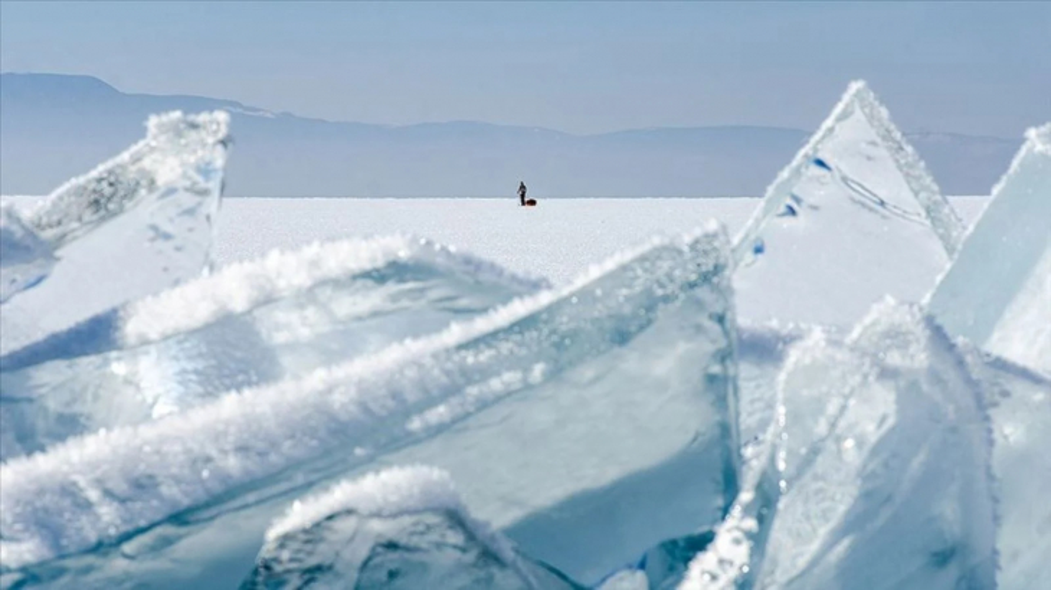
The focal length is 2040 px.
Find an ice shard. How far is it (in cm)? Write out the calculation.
Pixel: (844, 223)
Edge pixels: (763, 318), (910, 148)
Size in pixels = √((910 − 763)² + (318 − 148)²) = 225 px
Physical size ≈ 45.0 cm
Depth = focal length × physical size ÷ size in pixels = 2040 × 45.0 ÷ 225 = 408.0 cm
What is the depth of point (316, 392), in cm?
287.4
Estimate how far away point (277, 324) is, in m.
3.306
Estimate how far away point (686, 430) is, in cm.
300.0
